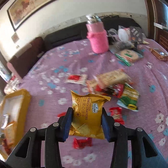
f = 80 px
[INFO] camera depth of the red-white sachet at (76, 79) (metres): 0.247
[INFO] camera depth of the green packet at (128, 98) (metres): 0.147
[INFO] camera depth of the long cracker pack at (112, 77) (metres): 0.171
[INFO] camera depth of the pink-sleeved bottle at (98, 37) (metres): 0.275
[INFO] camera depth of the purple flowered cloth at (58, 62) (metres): 0.393
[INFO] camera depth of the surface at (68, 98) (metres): 0.217
